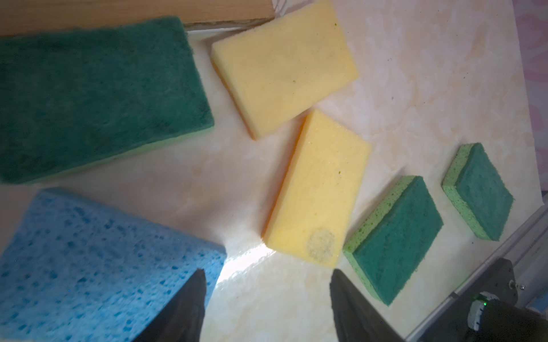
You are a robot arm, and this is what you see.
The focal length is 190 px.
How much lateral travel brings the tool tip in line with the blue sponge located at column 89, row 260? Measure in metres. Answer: Left 0.11 m.
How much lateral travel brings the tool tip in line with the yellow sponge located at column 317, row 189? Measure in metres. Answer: Right 0.04 m.
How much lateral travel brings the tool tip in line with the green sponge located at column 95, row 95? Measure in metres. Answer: Left 0.10 m.
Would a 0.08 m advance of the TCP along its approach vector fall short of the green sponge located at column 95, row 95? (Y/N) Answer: N.
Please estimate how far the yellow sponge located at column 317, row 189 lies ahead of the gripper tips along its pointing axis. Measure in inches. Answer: Around 3 in.
